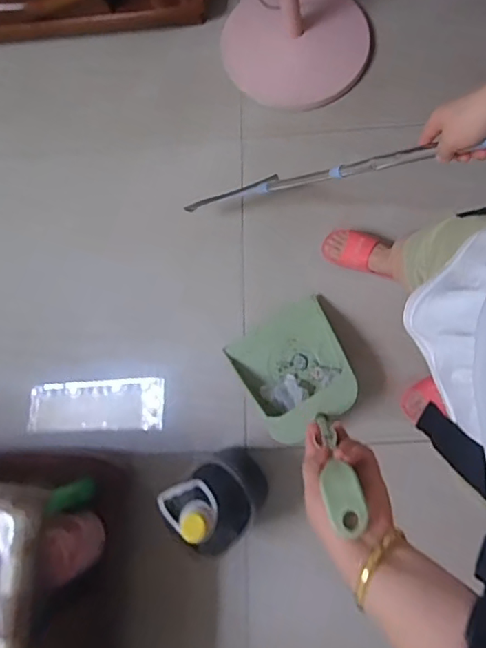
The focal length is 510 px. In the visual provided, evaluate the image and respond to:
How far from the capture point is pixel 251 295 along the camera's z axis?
132.0 cm

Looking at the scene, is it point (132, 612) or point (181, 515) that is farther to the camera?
point (132, 612)

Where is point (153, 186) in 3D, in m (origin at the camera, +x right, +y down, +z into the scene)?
(-0.259, -0.423, 1.517)

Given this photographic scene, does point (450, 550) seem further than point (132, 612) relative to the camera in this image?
No

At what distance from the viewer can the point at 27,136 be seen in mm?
1524

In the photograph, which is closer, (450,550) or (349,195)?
(450,550)

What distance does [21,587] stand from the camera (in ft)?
2.987

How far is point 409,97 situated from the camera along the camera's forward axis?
4.239ft

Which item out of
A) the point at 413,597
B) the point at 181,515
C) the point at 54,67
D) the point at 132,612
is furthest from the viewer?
the point at 54,67

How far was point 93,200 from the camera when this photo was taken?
5.070ft

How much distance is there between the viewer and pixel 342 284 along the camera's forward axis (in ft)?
4.314

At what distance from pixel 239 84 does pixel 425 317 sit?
1178mm

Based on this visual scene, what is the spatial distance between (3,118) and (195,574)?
51.40 inches

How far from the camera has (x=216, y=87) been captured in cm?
138.7

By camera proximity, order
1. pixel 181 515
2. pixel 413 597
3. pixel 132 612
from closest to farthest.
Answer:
pixel 413 597 → pixel 181 515 → pixel 132 612

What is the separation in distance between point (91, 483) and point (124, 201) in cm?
74.1

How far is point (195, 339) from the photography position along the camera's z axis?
1525 mm

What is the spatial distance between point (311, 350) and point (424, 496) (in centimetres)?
38.2

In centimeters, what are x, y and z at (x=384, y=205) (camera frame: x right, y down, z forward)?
(38.1, -32.2, 130.0)

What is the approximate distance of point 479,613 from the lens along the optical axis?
0.411 m

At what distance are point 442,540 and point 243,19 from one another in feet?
4.549

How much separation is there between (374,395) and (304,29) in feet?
3.501

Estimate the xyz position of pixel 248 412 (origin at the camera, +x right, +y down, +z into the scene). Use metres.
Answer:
(0.026, 0.178, 1.286)
